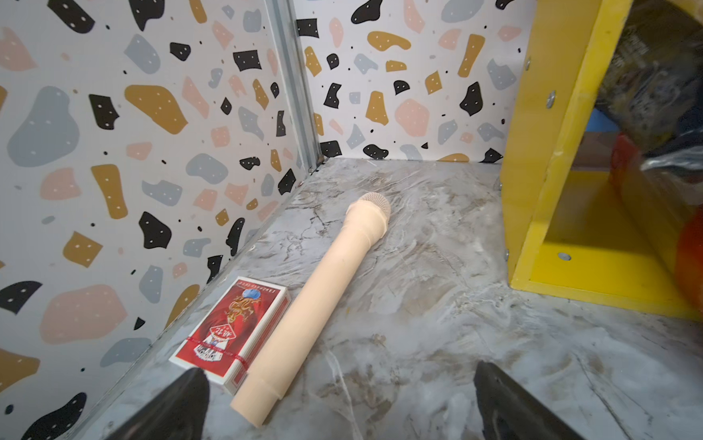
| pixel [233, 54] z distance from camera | 38 cm. |
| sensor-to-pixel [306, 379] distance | 20 cm. |
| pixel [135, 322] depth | 28 cm. |
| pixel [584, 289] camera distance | 22 cm. |
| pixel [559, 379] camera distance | 18 cm. |
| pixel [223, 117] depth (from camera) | 37 cm. |
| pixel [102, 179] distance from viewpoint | 25 cm. |
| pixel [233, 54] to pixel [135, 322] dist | 34 cm. |
